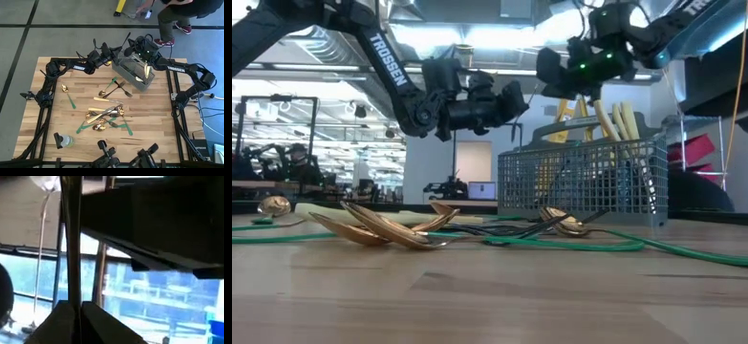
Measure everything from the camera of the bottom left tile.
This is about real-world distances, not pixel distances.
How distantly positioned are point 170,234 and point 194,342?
9.982 ft

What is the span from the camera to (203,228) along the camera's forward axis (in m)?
0.161

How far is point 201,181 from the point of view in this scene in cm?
16.1

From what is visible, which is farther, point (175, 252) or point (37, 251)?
point (37, 251)

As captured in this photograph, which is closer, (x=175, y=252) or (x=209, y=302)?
(x=175, y=252)

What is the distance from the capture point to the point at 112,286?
3166 millimetres

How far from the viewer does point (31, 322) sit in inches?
125.13

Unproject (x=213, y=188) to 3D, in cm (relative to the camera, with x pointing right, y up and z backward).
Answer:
(4.7, 3.4, -15.6)

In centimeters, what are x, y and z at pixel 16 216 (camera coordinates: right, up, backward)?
(-106.6, 48.2, -318.2)

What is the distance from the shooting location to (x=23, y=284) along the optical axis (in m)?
3.237

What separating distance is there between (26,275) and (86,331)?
3.278 metres

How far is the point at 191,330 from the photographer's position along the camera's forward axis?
119.21 inches

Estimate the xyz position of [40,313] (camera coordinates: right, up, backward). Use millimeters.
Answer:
(-779, -584, -3164)

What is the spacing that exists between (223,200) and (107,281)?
3033 mm

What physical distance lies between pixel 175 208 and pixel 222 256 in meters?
0.034

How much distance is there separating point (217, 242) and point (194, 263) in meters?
0.016

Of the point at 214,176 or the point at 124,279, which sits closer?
the point at 214,176

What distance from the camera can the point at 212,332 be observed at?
242.5 centimetres

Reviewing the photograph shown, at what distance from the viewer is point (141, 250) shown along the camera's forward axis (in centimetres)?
16.9

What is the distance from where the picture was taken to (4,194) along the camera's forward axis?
319.4cm

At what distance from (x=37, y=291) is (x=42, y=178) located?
1206mm
